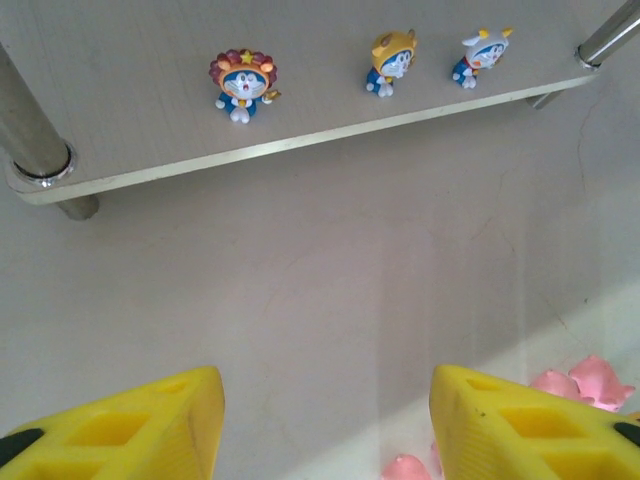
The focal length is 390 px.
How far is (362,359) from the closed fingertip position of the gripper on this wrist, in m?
0.208

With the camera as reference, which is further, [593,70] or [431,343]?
[593,70]

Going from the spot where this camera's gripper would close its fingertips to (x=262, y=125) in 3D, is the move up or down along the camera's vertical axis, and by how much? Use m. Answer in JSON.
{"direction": "up", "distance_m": 0.110}

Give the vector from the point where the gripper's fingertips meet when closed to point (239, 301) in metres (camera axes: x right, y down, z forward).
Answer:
(-0.060, 0.010, 0.188)

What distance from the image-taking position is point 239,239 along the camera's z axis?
0.296 m

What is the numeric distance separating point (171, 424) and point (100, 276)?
0.233m

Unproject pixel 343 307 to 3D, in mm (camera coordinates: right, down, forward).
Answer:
(18, 52, 301)

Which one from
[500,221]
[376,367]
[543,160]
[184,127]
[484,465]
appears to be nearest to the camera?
[484,465]

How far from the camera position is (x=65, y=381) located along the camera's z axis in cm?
23.9

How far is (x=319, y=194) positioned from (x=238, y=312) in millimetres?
116

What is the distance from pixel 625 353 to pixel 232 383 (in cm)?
35.2

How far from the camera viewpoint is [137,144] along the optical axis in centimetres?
23.2

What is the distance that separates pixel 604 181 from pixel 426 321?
280 millimetres

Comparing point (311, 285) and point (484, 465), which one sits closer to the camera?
point (484, 465)

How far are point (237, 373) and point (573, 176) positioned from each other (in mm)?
390

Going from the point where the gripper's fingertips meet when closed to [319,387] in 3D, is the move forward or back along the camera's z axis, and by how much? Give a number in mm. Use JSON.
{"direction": "forward", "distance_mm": 184}

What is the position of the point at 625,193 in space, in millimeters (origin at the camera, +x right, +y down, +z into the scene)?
(334, -50, 426)

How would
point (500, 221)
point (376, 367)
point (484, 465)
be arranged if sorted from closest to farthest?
point (484, 465) → point (376, 367) → point (500, 221)

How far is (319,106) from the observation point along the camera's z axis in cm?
27.5

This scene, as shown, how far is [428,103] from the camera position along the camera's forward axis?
0.303 metres

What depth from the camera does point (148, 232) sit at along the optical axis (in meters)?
0.281

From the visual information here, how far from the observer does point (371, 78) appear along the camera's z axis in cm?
28.3

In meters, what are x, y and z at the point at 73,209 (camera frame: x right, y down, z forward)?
(-0.164, -0.020, 0.259)

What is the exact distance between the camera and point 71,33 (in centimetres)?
24.3

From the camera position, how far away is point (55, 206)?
10.61 inches

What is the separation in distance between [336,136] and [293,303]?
0.412ft
